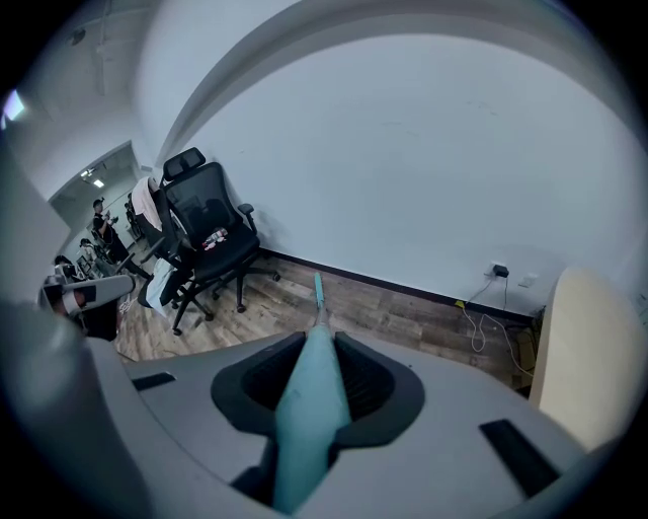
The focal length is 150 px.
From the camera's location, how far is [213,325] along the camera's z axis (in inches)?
40.65

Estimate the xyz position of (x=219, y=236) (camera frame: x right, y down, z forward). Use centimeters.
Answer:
(-85.8, -17.7, 112.0)

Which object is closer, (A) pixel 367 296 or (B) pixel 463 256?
(B) pixel 463 256

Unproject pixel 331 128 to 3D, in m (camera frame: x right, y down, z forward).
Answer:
(0.036, -0.552, 0.537)

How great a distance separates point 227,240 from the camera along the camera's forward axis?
1.073 m

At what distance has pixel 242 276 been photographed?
122.9 centimetres

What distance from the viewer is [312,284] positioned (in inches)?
47.45

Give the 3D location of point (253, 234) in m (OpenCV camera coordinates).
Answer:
(-0.501, -0.169, 1.043)

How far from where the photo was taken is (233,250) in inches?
37.71

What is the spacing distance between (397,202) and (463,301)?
0.801 meters

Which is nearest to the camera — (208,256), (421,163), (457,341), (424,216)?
(421,163)

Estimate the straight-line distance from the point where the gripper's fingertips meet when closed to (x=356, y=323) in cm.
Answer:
91.0

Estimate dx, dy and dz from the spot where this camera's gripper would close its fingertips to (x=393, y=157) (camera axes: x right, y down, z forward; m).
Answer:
(0.286, -0.452, 0.408)

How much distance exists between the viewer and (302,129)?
0.588 m

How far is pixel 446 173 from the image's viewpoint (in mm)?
451

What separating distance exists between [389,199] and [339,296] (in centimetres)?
72.3

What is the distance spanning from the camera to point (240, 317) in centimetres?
106.5

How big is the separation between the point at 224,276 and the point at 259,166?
1143 mm

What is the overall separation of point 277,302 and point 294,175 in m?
0.888

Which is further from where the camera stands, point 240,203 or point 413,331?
point 240,203

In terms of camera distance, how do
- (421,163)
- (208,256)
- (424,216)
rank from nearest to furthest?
1. (421,163)
2. (424,216)
3. (208,256)

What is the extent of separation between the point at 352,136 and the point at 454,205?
0.508m

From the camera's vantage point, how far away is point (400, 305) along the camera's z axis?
0.939 meters

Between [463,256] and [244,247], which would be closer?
[463,256]

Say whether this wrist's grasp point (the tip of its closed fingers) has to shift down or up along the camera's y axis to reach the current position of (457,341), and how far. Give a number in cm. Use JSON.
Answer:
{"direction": "down", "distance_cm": 44.6}

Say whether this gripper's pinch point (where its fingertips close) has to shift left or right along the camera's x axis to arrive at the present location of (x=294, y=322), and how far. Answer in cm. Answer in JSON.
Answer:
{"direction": "left", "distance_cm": 19.0}

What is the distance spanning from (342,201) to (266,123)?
1.938 ft
